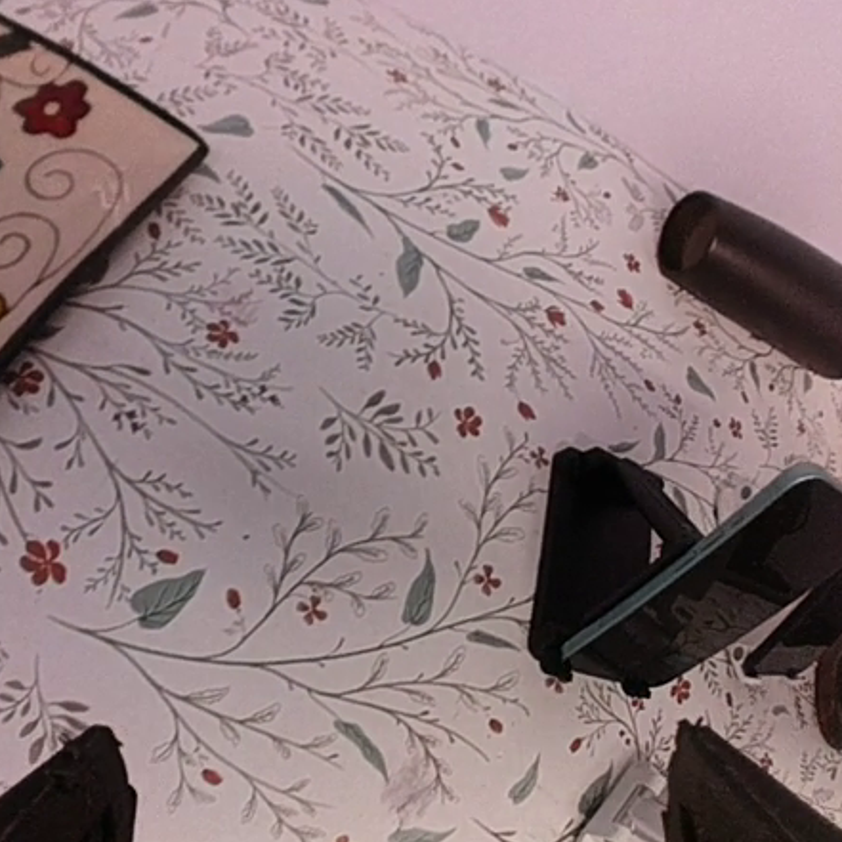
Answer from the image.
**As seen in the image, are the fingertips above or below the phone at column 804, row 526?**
In the image, the fingertips are below the phone at column 804, row 526.

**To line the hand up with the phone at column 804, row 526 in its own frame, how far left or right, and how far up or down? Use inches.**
The alignment correction needed for the phone at column 804, row 526 in the gripper frame is 6.0in to the right and 1.2in down.

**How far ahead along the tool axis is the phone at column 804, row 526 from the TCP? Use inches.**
Only counting the approach direction, the phone at column 804, row 526 is forward of the fingertip plane by 4.5in.

